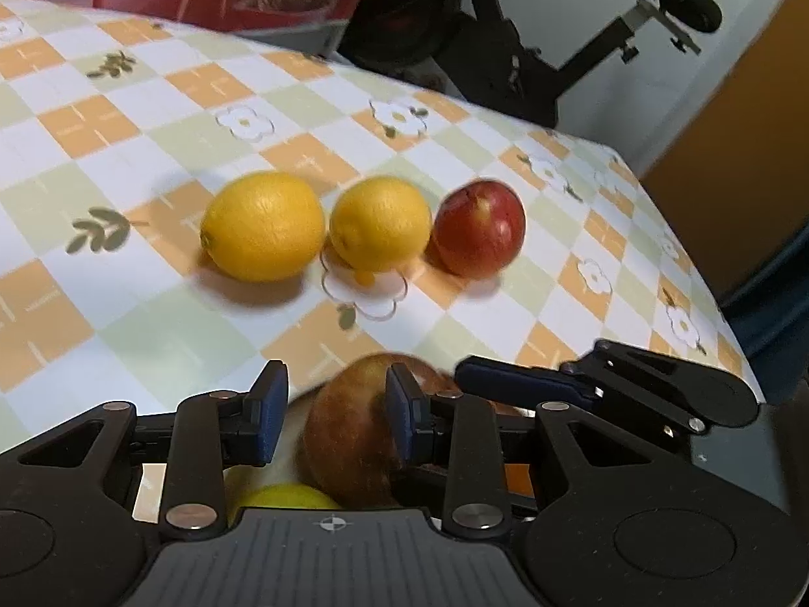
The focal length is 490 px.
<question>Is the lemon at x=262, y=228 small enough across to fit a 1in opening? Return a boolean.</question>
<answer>False</answer>
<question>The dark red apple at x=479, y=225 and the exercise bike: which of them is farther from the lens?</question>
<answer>The exercise bike.</answer>
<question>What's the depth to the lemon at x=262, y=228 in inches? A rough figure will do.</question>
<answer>9in.</answer>
